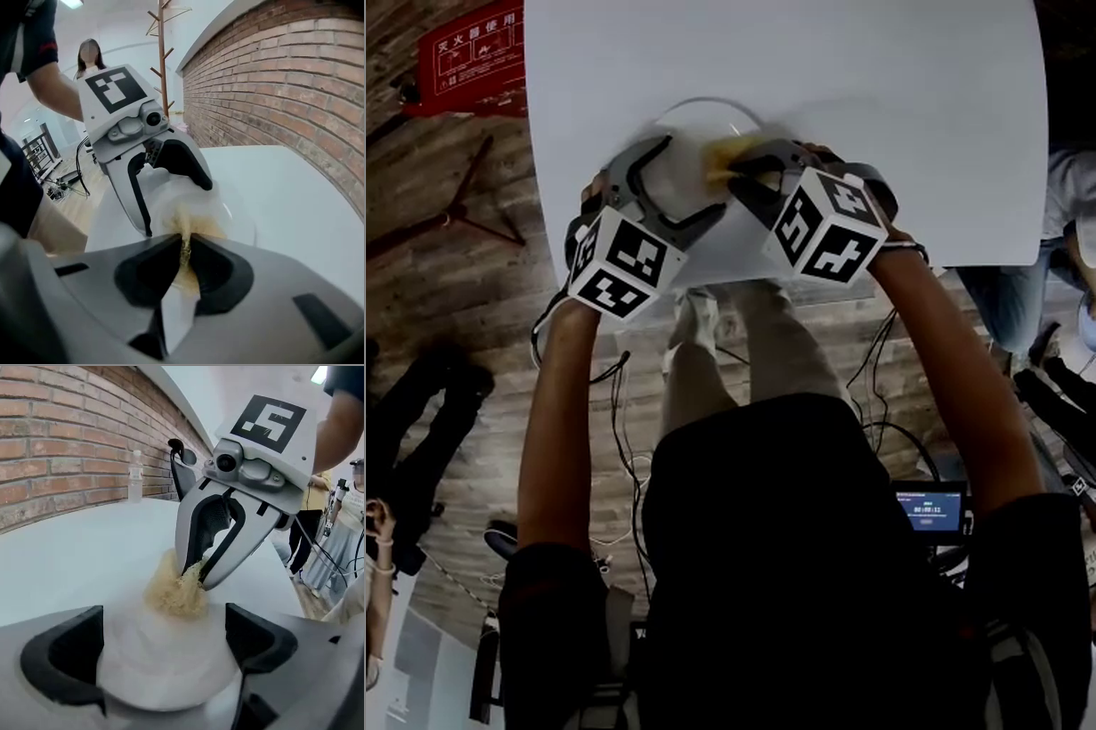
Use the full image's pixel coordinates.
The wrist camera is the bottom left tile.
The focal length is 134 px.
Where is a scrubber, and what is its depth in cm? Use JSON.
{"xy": [176, 591], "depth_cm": 11.4}
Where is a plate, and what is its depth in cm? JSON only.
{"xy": [163, 666], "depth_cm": 7.7}
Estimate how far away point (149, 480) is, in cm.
79.4
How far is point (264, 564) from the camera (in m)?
0.204
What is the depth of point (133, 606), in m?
0.127
